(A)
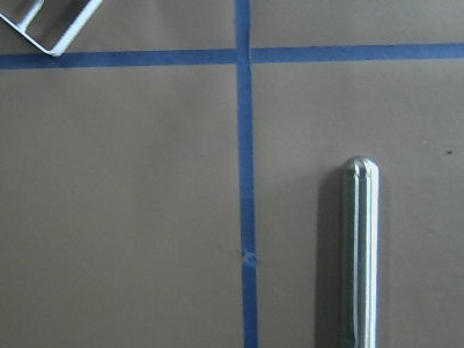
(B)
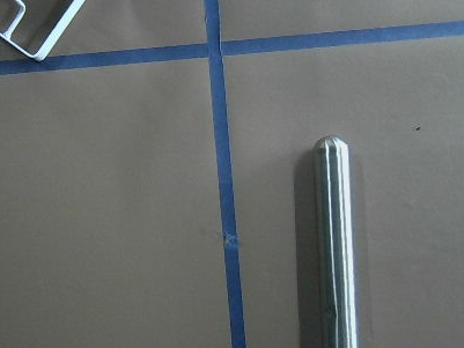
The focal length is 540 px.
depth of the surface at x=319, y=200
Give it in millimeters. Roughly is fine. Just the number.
373
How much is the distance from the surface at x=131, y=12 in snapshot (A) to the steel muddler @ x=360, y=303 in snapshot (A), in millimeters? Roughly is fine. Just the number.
239
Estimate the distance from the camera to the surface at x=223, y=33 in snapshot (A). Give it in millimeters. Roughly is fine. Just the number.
349
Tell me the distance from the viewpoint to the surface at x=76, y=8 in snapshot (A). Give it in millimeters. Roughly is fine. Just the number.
339
